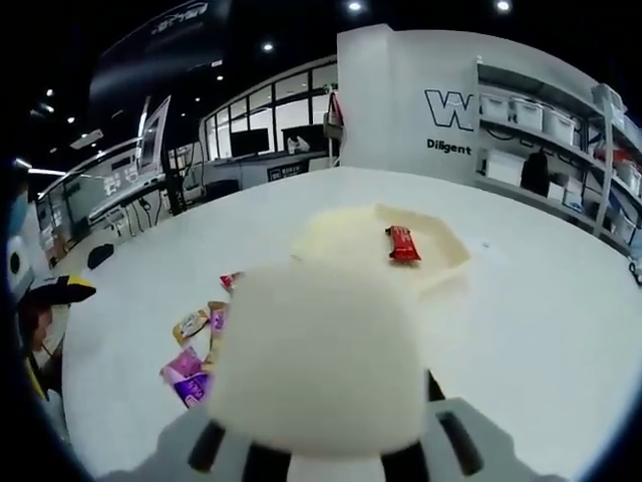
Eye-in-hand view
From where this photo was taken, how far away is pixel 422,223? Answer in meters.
Approximately 0.303 m.
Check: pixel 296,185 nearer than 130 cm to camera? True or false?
True.
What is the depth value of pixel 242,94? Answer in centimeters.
Approximately 362.9 cm.
